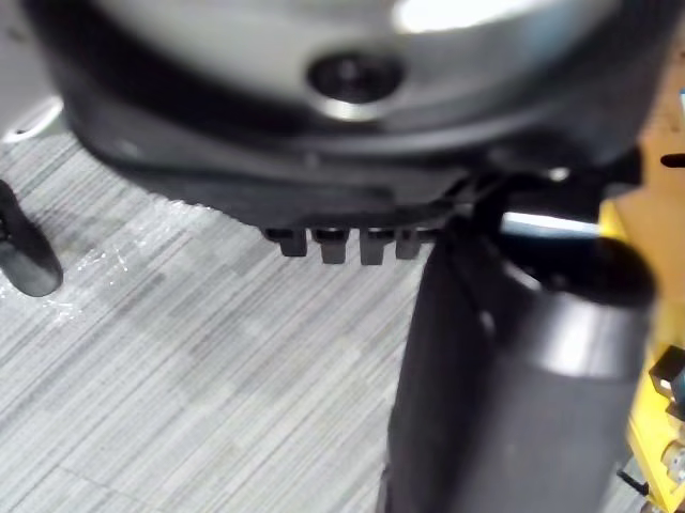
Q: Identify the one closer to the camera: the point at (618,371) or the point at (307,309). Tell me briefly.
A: Looks like the point at (618,371).
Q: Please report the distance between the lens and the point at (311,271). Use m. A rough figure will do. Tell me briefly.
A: 0.61 metres, roughly.
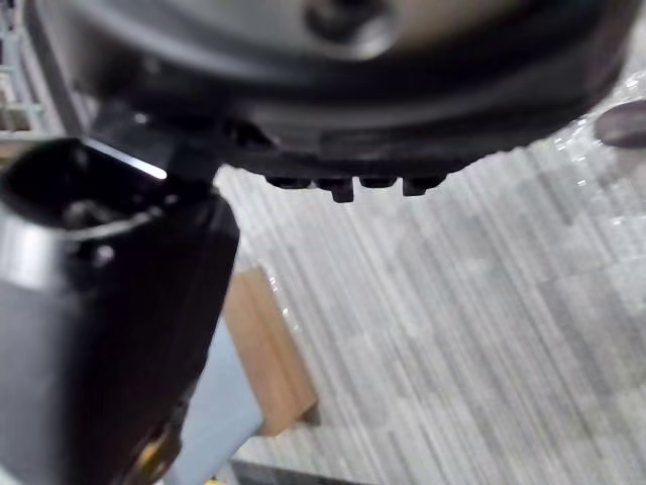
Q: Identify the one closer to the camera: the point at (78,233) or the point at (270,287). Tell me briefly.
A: Looks like the point at (78,233).
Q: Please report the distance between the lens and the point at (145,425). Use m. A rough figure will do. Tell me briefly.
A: 0.07 metres, roughly.
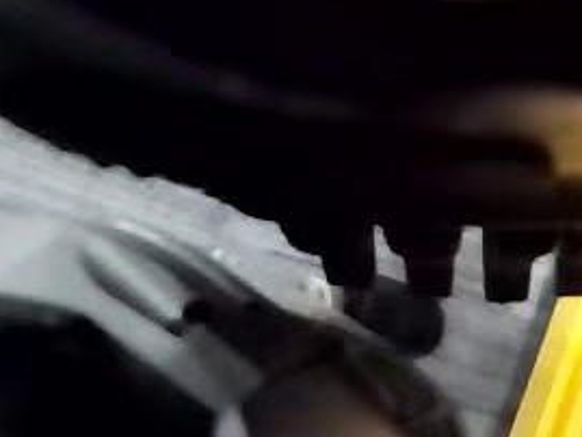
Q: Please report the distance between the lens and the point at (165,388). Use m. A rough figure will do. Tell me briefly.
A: 0.07 metres, roughly.
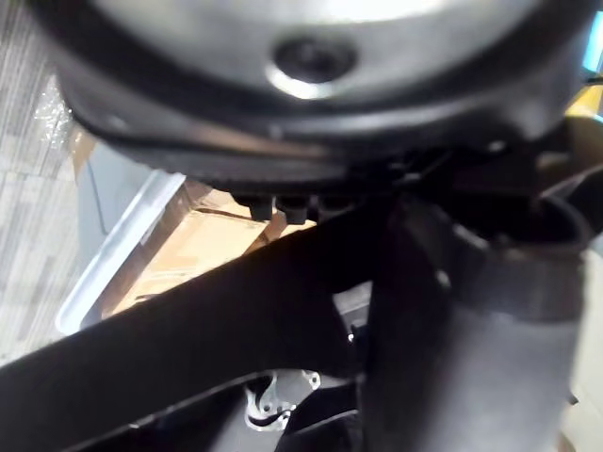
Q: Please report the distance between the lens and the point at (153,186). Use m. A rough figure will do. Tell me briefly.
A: 0.33 metres, roughly.
